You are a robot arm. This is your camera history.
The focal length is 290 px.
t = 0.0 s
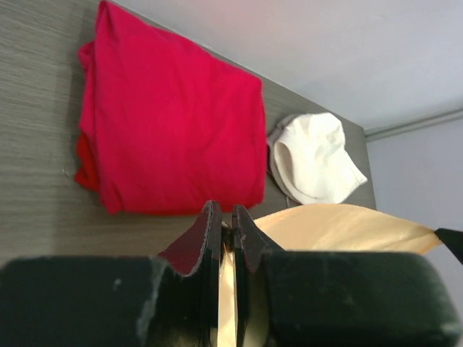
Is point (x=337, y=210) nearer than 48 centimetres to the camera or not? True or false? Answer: True
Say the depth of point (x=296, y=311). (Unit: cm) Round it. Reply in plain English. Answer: Point (x=296, y=311) sits about 3 centimetres away.
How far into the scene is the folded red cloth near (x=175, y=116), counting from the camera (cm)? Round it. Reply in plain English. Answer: Somewhere near 34 centimetres.
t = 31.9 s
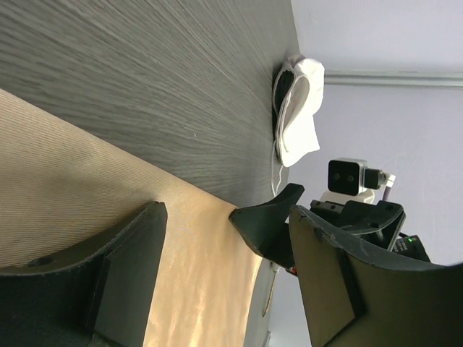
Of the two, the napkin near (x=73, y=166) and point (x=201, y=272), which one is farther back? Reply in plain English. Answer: I'd go with point (x=201, y=272).
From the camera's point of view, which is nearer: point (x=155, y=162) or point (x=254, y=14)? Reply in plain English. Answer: It's point (x=155, y=162).
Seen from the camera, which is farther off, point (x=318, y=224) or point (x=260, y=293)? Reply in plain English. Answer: Point (x=260, y=293) is further away.
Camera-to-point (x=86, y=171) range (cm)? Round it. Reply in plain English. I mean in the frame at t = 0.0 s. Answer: Point (x=86, y=171) sits about 28 centimetres away.
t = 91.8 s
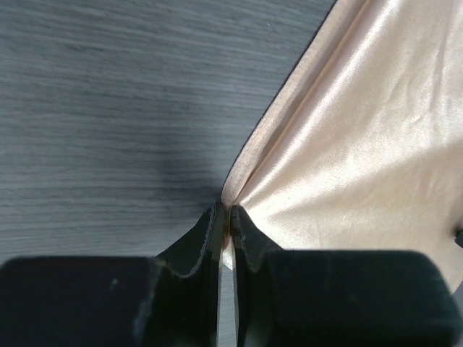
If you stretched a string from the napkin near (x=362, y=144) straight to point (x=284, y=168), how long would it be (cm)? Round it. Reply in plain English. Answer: Somewhere around 5 centimetres.
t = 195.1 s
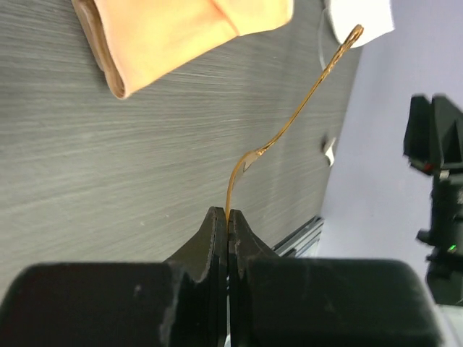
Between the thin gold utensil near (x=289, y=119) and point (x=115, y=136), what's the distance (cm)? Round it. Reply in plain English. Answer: Around 33 centimetres, point to point.
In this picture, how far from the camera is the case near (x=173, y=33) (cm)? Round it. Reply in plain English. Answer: The camera is 25 centimetres from the case near (x=173, y=33).
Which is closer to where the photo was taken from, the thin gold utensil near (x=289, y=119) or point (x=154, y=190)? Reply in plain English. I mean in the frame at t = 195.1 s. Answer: Point (x=154, y=190), it seems.
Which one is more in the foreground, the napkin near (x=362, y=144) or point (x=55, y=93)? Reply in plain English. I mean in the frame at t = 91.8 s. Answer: Point (x=55, y=93), by the look of it.
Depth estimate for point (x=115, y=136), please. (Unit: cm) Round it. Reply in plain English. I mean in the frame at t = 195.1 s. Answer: Close to 25 centimetres.
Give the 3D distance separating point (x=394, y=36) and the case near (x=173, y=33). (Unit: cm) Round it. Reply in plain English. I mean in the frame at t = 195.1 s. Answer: approx 66 centimetres
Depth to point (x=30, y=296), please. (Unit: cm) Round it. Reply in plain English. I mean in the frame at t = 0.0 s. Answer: It's about 3 centimetres away.
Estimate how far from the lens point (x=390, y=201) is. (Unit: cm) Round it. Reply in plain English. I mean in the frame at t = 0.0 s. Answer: The camera is 85 centimetres from point (x=390, y=201).
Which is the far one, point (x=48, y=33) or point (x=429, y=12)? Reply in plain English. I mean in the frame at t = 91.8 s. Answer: My answer is point (x=429, y=12).
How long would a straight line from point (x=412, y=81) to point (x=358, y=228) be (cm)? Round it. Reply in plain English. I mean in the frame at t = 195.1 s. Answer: 42 centimetres
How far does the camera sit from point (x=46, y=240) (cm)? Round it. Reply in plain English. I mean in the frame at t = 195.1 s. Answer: It's 23 centimetres away.
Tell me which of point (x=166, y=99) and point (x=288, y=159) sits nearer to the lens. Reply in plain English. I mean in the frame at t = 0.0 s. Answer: Point (x=166, y=99) is closest.
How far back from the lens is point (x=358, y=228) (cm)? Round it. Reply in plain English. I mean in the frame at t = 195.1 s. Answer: I'd estimate 84 centimetres.
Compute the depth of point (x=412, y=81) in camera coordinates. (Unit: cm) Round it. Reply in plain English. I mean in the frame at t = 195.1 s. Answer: It's about 68 centimetres away.
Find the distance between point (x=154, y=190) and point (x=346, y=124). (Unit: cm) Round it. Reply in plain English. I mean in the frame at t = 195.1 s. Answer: About 65 centimetres.
